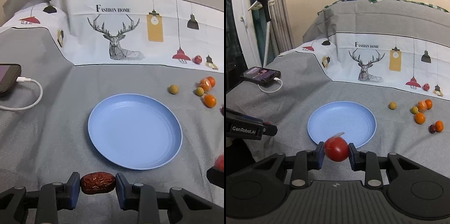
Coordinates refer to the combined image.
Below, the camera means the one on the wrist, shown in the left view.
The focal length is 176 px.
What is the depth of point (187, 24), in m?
0.529
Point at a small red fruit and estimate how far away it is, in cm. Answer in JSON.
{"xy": [197, 59], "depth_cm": 54.7}
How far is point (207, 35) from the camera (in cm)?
53.8
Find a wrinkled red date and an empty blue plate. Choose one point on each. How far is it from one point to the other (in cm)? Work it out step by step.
Wrinkled red date: pixel (98, 182), depth ≈ 13.5 cm
Empty blue plate: pixel (162, 158), depth ≈ 32.8 cm
Gap across the image ≈ 12.7 cm
Depth gap = 32.8 − 13.5 = 19.3 cm
Distance = √(gap across the image² + depth gap²) = √(12.7² + 19.3²) = 23.1 cm
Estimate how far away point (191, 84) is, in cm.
48.8
